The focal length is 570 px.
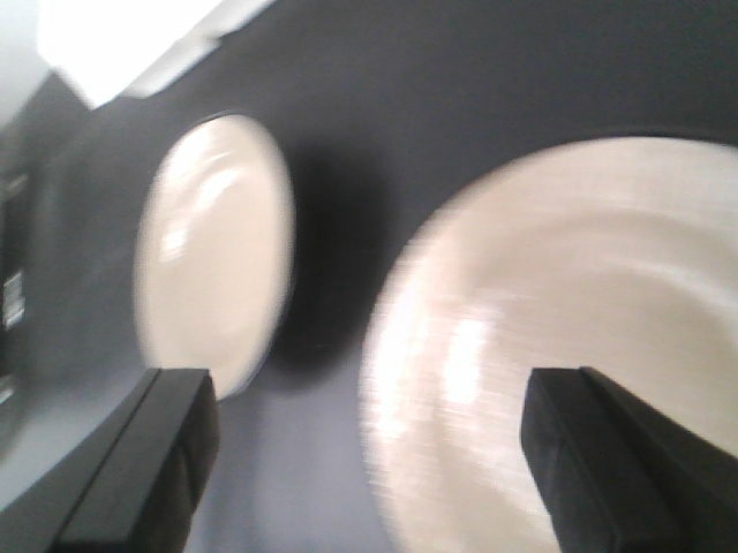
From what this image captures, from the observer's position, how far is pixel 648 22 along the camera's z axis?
0.257m

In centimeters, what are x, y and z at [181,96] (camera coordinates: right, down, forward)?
(-19.1, -16.7, 58.9)

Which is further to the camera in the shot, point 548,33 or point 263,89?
point 263,89

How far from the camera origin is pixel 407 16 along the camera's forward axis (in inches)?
14.42

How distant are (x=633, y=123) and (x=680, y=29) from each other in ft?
0.140

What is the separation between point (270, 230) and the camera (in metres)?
0.369

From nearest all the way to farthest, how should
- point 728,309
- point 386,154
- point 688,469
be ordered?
point 688,469 < point 728,309 < point 386,154

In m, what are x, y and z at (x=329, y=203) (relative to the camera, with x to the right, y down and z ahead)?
(-0.028, -0.039, 0.406)

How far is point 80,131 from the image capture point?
80.3 centimetres

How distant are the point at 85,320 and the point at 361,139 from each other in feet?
1.633

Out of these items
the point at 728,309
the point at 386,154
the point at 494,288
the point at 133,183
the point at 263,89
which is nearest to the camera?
the point at 728,309

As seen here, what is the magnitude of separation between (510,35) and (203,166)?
242 mm

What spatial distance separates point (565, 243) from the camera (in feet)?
0.763

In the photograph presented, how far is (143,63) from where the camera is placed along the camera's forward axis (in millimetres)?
579

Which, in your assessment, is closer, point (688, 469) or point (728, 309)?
point (688, 469)

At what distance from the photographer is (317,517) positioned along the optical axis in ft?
1.261

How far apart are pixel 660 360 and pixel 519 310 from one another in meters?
0.058

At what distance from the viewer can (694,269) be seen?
0.651 ft

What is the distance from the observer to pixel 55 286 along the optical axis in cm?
81.0

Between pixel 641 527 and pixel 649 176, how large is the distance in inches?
6.35

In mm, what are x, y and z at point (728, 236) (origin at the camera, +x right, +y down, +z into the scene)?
(119, -7, 190)

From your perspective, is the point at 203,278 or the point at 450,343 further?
the point at 203,278

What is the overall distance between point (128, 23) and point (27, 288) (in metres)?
0.554
